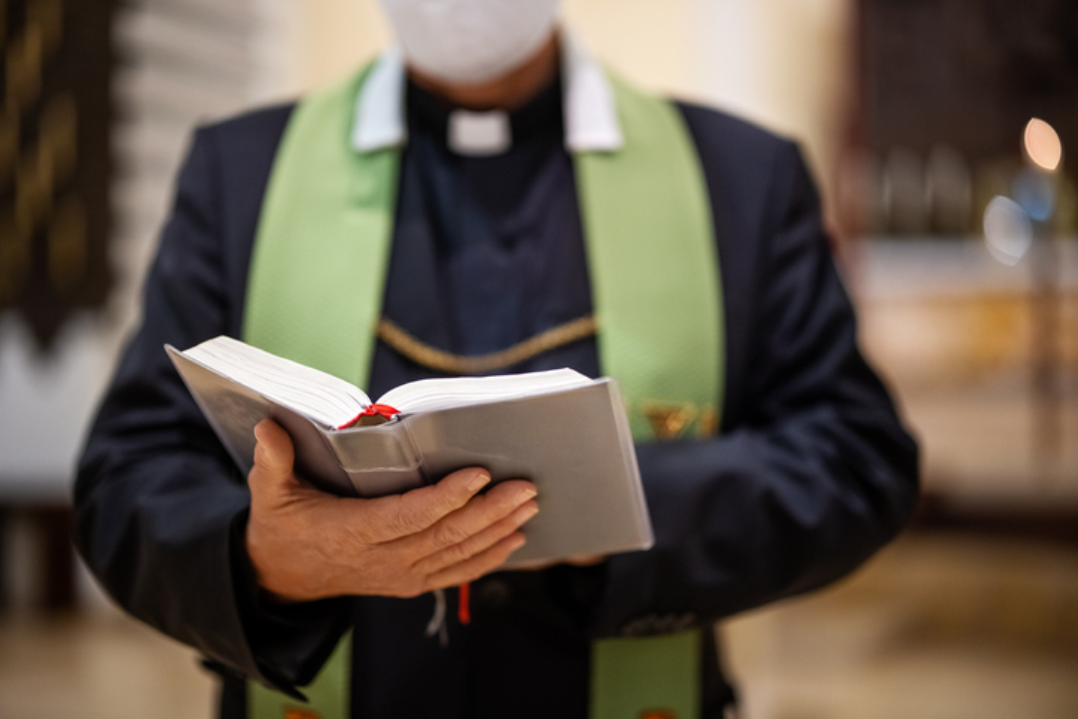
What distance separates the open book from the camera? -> Roughly 0.737 meters.
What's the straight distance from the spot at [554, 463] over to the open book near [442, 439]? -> It comes to 0.069 meters.
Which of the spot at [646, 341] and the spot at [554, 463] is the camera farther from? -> The more distant is the spot at [646, 341].
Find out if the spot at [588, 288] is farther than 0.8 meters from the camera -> yes
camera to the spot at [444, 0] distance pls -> I'd say 0.994 meters.
